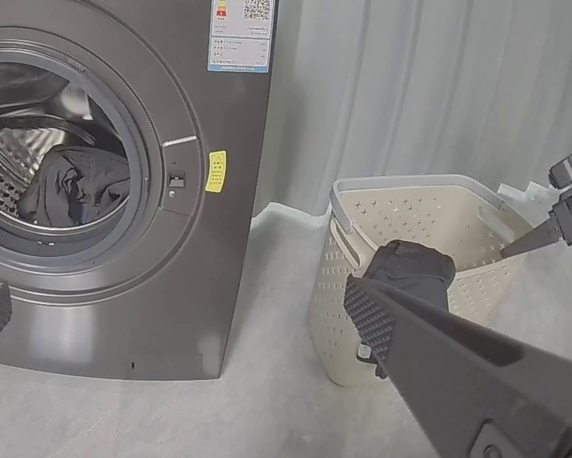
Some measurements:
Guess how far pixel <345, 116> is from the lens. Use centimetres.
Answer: 104.3
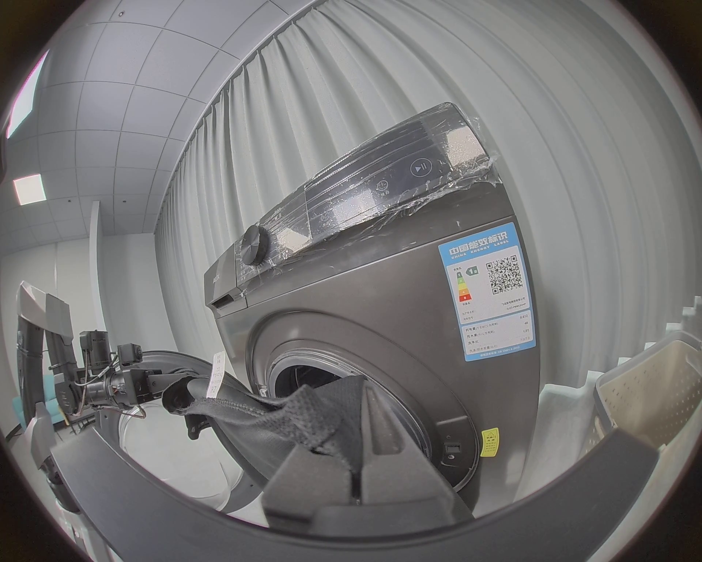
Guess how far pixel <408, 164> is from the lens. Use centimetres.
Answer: 14.5
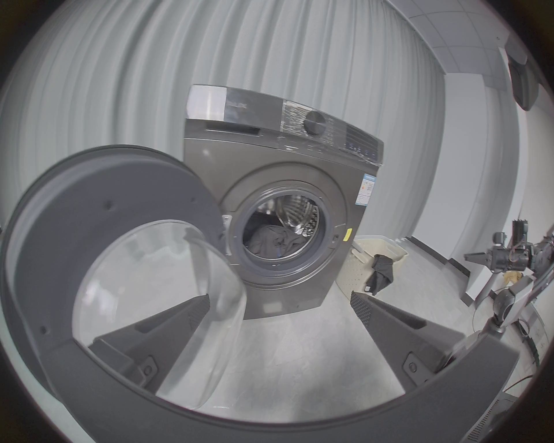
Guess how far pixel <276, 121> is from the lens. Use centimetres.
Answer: 30.0
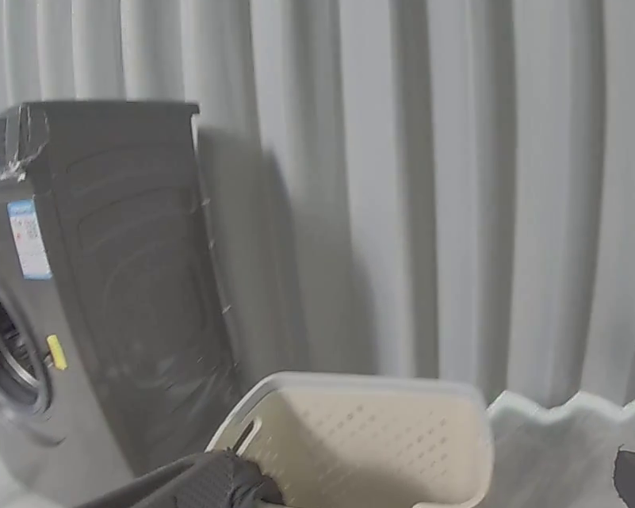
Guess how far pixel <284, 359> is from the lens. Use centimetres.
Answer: 116.7
